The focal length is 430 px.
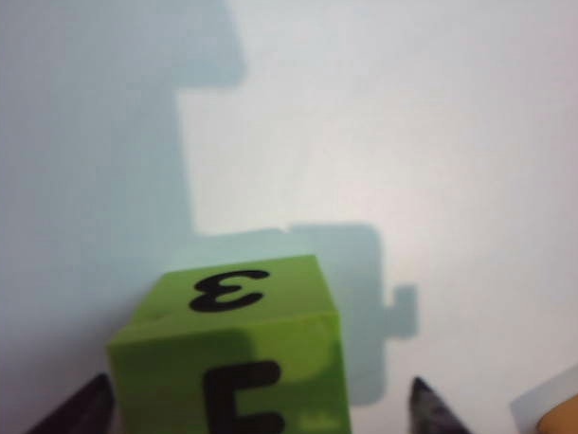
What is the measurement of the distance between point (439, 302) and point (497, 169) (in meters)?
0.047

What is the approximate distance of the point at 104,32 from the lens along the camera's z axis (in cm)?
12.3

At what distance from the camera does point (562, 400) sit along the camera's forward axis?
5.90 inches

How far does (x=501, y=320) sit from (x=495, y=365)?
16 millimetres

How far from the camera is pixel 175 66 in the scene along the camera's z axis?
4.93 inches

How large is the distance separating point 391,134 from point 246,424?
90 mm

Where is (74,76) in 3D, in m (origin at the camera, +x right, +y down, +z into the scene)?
(-0.061, -0.040, 0.125)

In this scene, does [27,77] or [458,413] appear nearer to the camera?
[27,77]

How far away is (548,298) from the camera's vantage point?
0.143 meters

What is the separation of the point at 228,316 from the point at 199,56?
7.6 centimetres

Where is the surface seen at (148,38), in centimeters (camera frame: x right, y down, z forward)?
(-4.0, -5.1, 12.4)

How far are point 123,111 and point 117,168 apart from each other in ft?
0.054

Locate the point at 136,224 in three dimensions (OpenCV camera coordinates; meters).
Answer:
(-0.046, 0.002, 0.132)

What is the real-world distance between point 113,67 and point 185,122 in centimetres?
2.5

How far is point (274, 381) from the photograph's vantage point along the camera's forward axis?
8.9 cm

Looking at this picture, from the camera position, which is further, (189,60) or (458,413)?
(458,413)

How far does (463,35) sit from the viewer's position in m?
0.127

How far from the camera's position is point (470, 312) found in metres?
0.142

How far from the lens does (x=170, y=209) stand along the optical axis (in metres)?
0.132

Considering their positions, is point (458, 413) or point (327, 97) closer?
point (327, 97)

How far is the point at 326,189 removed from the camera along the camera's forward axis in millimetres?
133
